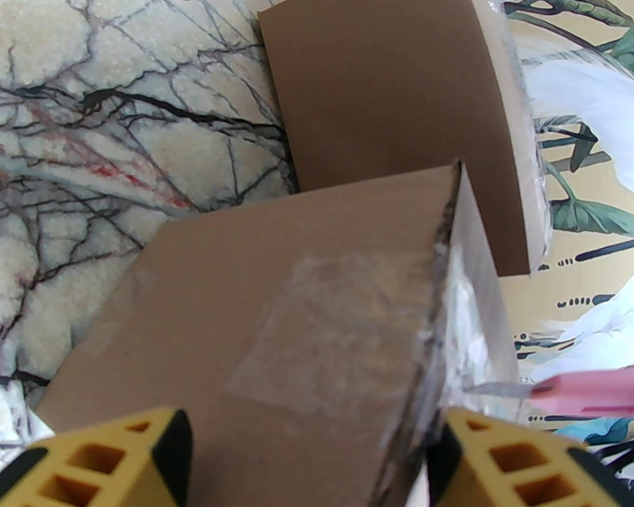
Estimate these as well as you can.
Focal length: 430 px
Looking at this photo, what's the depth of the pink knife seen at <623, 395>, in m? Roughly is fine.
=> Depth: 0.08 m.
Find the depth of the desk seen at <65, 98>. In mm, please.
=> Approximately 176 mm.
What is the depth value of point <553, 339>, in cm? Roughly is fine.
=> Looks like 77 cm.
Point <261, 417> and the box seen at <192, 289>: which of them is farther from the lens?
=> Probably the box seen at <192, 289>.
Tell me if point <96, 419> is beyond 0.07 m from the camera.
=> Yep
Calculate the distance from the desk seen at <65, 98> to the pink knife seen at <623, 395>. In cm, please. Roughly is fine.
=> Just about 26 cm.
